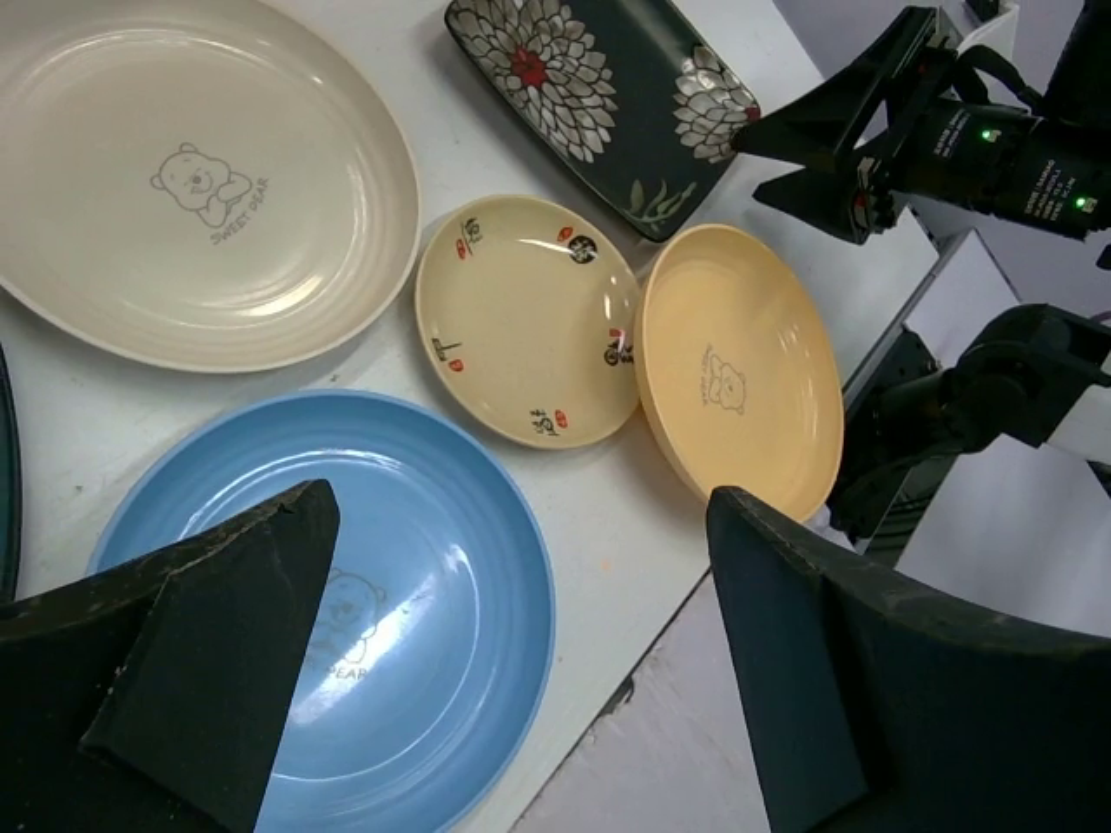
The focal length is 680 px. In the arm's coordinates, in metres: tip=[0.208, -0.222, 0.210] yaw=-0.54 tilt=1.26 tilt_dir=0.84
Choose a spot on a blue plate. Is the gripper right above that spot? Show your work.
Blue plate: pixel (426, 667)
Going straight down, the gripper lands at: (321, 576)
Error right in the picture ≈ 0.053 m
Error up in the picture ≈ -0.039 m
Picture right, in the arm's axes = (cos(yaw), sin(yaw)) = (cos(-0.54), sin(-0.54)) = (0.858, -0.514)
Picture up, in the arm's axes = (-sin(yaw), cos(yaw)) = (0.514, 0.858)
Move = error right × picture right + error up × picture up = 0.053 × (0.858, -0.514) + (-0.039) × (0.514, 0.858) = (0.025, -0.061) m
Target = tip + move = (0.208, -0.222) + (0.025, -0.061) = (0.233, -0.283) m
Length of the move = √(0.025² + (-0.061)²) = 0.066 m
Lined up (within 0.02 m)? 0.066 ≥ 0.02, so no
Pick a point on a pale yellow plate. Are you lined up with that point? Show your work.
Pale yellow plate: pixel (526, 295)
Going straight down, the gripper lands at: (321, 576)
Error right in the picture ≈ 0.099 m
Error up in the picture ≈ 0.165 m
Picture right, in the arm's axes = (cos(yaw), sin(yaw)) = (cos(-0.54), sin(-0.54)) = (0.858, -0.514)
Picture up, in the arm's axes = (-sin(yaw), cos(yaw)) = (0.514, 0.858)
Move = error right × picture right + error up × picture up = 0.099 × (0.858, -0.514) + 0.165 × (0.514, 0.858) = (0.170, 0.091) m
Target = tip + move = (0.208, -0.222) + (0.170, 0.091) = (0.378, -0.131) m
Length of the move = √(0.170² + 0.091²) = 0.193 m
Lined up (within 0.02 m)? 0.193 ≥ 0.02, so no
